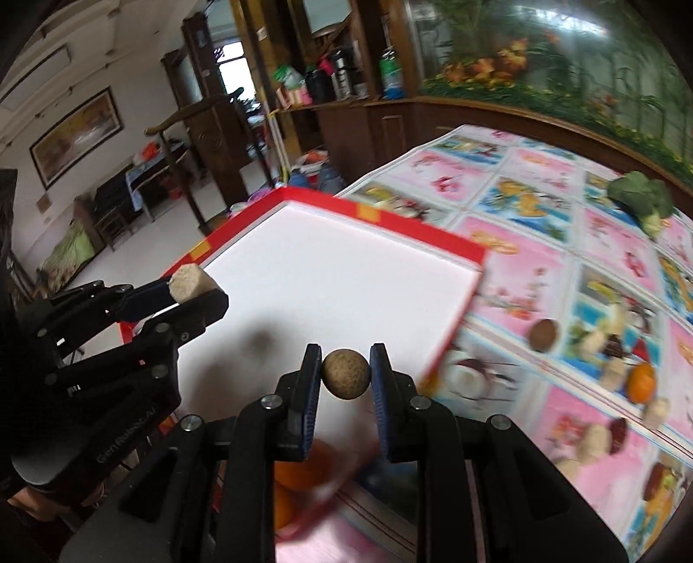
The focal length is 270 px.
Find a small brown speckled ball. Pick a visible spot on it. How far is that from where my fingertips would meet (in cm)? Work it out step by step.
Where the fingertips would meet: at (345, 359), depth ≈ 12.9 cm
Small brown speckled ball: at (347, 375), depth ≈ 10.5 cm
Ahead = object depth - fingertip depth = 10.5 - 12.9 = -2.4 cm
Right of the fingertips ≈ 0.0 cm
Down from the fingertips ≈ 0.0 cm
Distance = √(ahead² + right² + down²) = √((-2.4)² + 0.0² + 0.0²) = 2.4 cm
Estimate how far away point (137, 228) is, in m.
2.829
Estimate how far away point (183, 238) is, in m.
2.148
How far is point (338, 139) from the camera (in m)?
1.482
